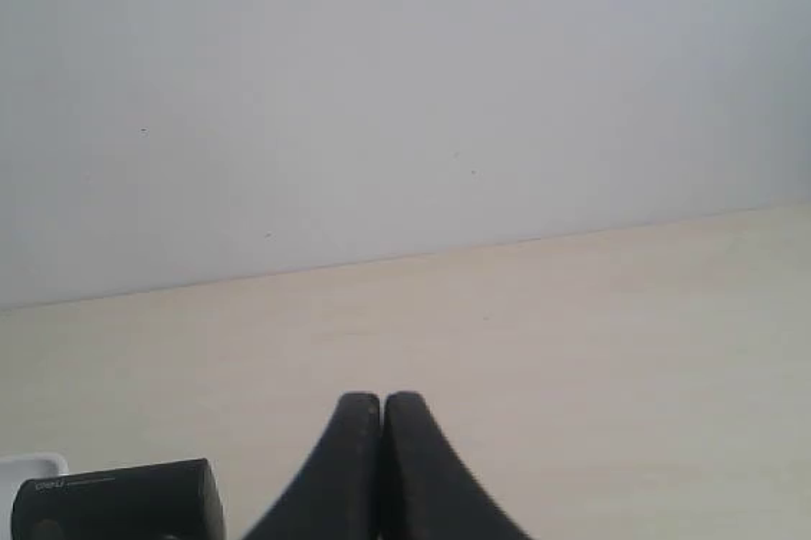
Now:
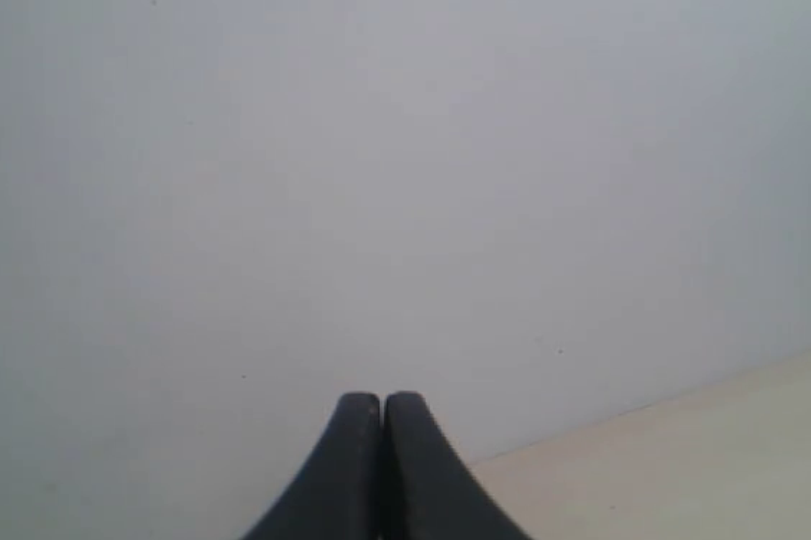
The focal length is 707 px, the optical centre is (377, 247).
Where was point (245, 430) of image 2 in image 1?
[125, 184]
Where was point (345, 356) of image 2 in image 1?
[246, 129]
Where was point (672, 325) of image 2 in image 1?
[577, 164]
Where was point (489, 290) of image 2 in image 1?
[411, 91]
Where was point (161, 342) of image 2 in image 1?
[40, 68]
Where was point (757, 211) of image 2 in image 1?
[691, 67]
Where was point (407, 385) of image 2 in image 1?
[306, 172]
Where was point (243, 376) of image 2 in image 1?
[131, 127]
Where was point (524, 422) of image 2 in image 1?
[412, 231]
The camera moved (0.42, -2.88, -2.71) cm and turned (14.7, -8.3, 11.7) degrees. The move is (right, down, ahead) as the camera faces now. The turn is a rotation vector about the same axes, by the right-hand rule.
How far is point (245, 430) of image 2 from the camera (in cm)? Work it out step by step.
Match in image 1: (125, 184)
Lens distortion: small
Corrected for the turn = (125, 184) rotated by (-14.7, 8.3, -11.7) degrees = (243, 406)
Disparity in y = 406 - 430 = -24 px
Pixels from centre = 406 - 247 = 159 px
Depth = (focal length × move down - pixels from centre × move ahead) / disparity = (707 × (-2.88) - 159 × (-2.71)) / (-24) = (-2036.16 - (-430.89)) / (-24) = -1605.27 / (-24) = 66.9 cm
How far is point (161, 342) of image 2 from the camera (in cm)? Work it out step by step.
Match in image 1: (40, 68)
Lens distortion: small
Corrected for the turn = (40, 68) rotated by (-14.7, 8.3, -11.7) degrees = (154, 313)
Disparity in y = 313 - 342 = -29 px
Pixels from centre = 313 - 247 = 66 px
Depth = (focal length × move down - pixels from centre × move ahead) / disparity = (707 × (-2.88) - 66 × (-2.71)) / (-29) = (-2036.16 - (-178.86)) / (-29) = -1857.3 / (-29) = 64.0 cm
